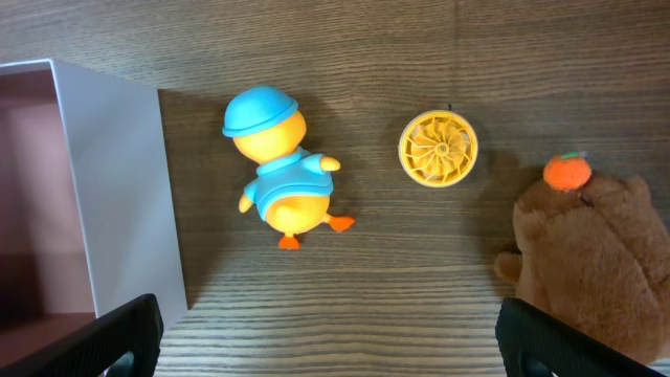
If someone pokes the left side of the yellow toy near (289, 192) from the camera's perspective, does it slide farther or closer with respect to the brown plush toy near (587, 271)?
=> closer
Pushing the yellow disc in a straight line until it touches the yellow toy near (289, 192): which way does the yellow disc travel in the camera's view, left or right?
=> left
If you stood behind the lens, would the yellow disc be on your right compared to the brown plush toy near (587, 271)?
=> no
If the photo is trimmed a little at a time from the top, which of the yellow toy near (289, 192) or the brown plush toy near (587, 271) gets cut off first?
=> the yellow toy
